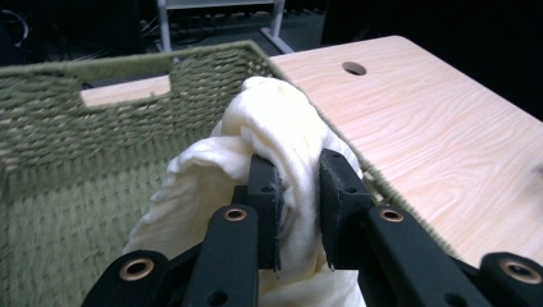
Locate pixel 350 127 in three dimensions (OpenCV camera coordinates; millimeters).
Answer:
(119, -40, 421)

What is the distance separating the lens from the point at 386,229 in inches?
2.57

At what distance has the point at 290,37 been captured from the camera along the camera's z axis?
6.668 ft

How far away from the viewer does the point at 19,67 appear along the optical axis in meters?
0.221

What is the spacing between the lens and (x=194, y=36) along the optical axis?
1834mm

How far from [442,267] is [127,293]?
0.194 feet

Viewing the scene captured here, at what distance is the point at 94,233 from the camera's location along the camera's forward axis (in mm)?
256

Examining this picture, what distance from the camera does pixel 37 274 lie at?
22.7 centimetres

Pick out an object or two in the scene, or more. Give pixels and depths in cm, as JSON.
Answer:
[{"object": "basket", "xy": [71, 128], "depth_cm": 27.4}, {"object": "cloth", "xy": [282, 137], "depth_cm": 9.6}]

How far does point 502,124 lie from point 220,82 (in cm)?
50.8

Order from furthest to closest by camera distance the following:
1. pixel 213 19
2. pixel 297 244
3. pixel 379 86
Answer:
pixel 213 19
pixel 379 86
pixel 297 244

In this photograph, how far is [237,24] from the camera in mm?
2019

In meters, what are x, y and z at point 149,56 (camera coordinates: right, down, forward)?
(-0.114, -0.091, 0.258)

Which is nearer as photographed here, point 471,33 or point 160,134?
point 160,134

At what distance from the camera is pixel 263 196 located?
0.250 ft

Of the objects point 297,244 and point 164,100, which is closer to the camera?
point 297,244

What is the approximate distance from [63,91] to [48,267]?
152 millimetres

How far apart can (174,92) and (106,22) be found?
126.4 centimetres
